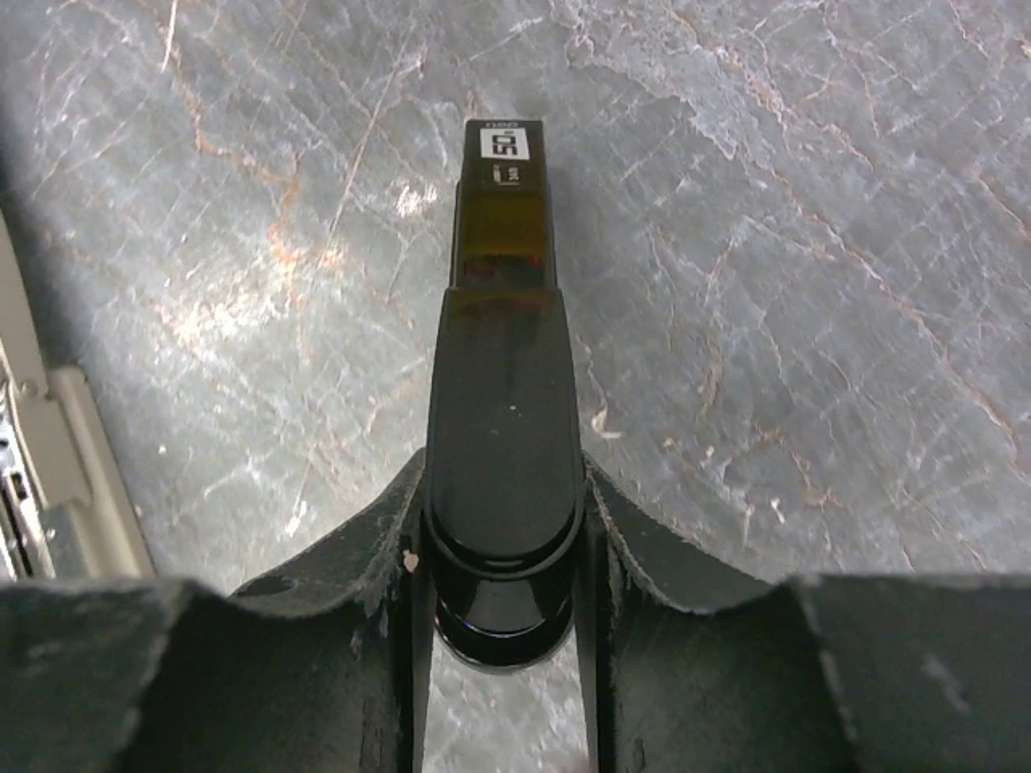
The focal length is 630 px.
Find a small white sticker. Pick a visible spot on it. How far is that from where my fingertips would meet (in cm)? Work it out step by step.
Where the fingertips would meet: pixel (503, 464), depth ≈ 14.9 cm
Small white sticker: pixel (500, 144), depth ≈ 17.4 cm
Forward = object depth − fingertip depth = 17.4 − 14.9 = 2.5 cm
Right of the fingertips ≈ -0.1 cm
Down from the fingertips ≈ -8.5 cm
Straight-line distance = √(forward² + right² + down²) = √(2.5² + (-0.1)² + (-8.5)²) = 8.9 cm
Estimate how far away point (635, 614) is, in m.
0.075
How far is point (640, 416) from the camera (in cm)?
23.1
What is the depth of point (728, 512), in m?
0.233
